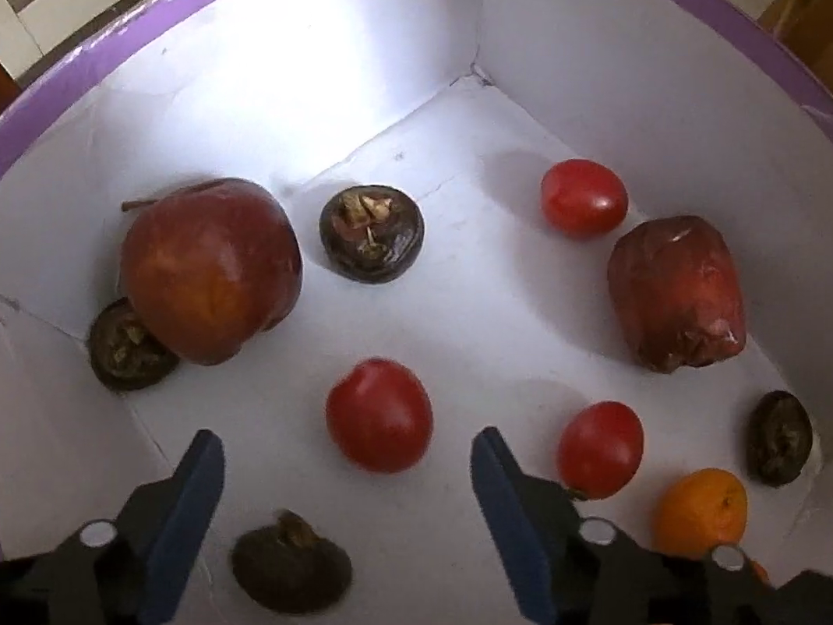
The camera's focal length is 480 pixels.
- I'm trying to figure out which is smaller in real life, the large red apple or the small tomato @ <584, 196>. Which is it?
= small tomato
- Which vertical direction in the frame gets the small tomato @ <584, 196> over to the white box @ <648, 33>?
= up
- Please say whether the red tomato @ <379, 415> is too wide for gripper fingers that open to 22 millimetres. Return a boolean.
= True
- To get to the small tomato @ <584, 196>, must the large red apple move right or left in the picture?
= right
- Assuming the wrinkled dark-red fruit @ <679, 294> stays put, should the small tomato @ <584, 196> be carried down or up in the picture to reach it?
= down
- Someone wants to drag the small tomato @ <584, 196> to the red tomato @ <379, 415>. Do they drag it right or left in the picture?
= left
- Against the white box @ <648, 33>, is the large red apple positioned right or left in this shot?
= left
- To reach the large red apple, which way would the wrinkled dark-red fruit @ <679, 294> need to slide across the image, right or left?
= left
